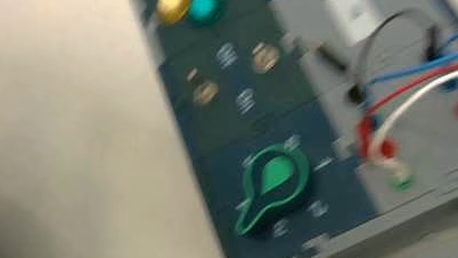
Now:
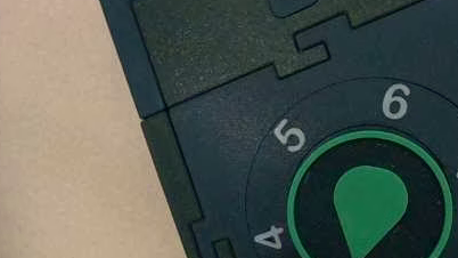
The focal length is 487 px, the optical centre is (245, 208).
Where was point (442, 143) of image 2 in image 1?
[309, 156]
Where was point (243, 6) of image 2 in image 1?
[231, 117]
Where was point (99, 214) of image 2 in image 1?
[164, 247]
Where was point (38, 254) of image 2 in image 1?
out of view
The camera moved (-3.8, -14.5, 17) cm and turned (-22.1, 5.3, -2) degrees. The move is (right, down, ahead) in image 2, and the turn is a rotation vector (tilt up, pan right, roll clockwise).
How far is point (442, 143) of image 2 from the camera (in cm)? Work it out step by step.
In image 1: (309, 156)
Lens distortion: small
Corrected for the turn = (309, 156) rotated by (22.1, -5.3, 2) degrees = (274, -50)
Parallax in y = -50 - 143 = -193 px
Pixels from centre = -50 - 208 = -258 px
Depth = (focal length * move down - pixels from centre * move ahead) / parallax = (487 * (-14.5) - (-258) * 17) / (-193) = (-7061.5 - (-4386)) / (-193) = -2675.5 / (-193) = 13.9 cm
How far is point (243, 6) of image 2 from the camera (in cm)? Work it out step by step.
In image 1: (231, 117)
Lens distortion: small
Corrected for the turn = (231, 117) rotated by (22.1, -5.3, 2) degrees = (186, -108)
Parallax in y = -108 - 6 = -114 px
Pixels from centre = -108 - 208 = -316 px
Depth = (focal length * move down - pixels from centre * move ahead) / parallax = (487 * (-14.5) - (-316) * 17) / (-114) = (-7061.5 - (-5372)) / (-114) = -1689.5 / (-114) = 14.8 cm
